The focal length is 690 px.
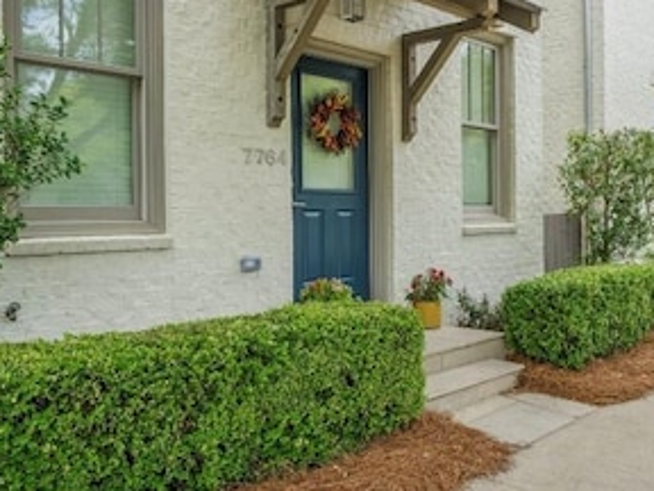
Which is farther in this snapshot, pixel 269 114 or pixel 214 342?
pixel 269 114

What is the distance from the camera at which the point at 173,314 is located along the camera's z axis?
16.4 feet

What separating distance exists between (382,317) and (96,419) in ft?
5.71

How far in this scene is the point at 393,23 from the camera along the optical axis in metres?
6.28

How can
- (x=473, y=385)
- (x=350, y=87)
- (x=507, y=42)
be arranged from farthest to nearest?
(x=507, y=42), (x=350, y=87), (x=473, y=385)

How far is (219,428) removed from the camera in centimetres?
353

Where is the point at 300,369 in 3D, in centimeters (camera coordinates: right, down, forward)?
(-12, 66, 383)

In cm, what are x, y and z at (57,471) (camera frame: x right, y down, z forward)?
(-108, 92, 312)

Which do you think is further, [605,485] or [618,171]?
[618,171]

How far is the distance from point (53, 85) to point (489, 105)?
4558 mm

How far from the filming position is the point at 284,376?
148 inches

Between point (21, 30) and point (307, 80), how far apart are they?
7.19 ft

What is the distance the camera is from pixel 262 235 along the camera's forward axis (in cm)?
543

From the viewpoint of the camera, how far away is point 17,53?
4.50 meters

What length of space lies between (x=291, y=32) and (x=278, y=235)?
5.11 ft

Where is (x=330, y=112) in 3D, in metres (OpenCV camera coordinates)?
(0.06, -1.15, 5.95)

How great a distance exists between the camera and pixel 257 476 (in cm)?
373

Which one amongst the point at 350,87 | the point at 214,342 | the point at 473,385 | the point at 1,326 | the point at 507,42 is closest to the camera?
the point at 214,342

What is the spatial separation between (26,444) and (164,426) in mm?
572

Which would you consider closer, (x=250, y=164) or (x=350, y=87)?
(x=250, y=164)

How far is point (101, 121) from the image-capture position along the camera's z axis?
483 cm

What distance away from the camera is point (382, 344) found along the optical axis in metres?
4.23

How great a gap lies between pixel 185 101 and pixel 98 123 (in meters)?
0.57
